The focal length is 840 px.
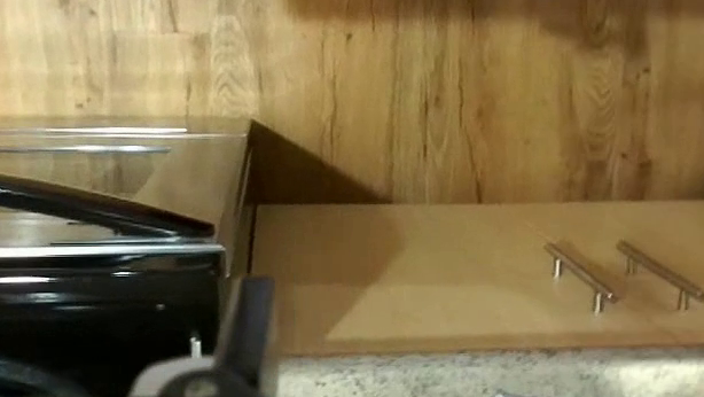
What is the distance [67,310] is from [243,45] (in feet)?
2.907

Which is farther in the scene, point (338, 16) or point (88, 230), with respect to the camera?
point (338, 16)

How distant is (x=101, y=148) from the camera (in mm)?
1010

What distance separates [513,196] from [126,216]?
95.0 cm

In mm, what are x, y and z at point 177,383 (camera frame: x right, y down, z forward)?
(-24, 26, 115)

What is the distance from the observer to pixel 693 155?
149.0 cm

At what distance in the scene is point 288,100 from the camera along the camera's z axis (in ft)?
4.547

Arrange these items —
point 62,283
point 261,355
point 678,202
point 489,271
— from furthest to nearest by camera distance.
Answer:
point 678,202, point 489,271, point 62,283, point 261,355

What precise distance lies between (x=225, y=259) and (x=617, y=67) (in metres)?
1.060

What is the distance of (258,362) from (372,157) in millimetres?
1297

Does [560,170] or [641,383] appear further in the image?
[560,170]

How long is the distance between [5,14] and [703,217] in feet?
3.452

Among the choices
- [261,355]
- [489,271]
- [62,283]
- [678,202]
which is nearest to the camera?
[261,355]

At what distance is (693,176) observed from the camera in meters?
1.495

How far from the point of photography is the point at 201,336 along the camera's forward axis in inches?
21.30

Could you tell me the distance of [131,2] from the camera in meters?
1.301

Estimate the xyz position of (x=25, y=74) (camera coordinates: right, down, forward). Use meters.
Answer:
(-0.458, -0.174, 1.188)

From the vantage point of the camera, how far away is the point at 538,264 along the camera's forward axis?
1002mm

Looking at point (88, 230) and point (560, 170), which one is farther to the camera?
point (560, 170)

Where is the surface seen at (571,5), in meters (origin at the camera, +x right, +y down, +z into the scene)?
(0.368, -0.324, 1.422)

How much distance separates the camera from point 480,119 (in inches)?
56.63

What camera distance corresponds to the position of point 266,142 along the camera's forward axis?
1.390 meters

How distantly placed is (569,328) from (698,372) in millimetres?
144
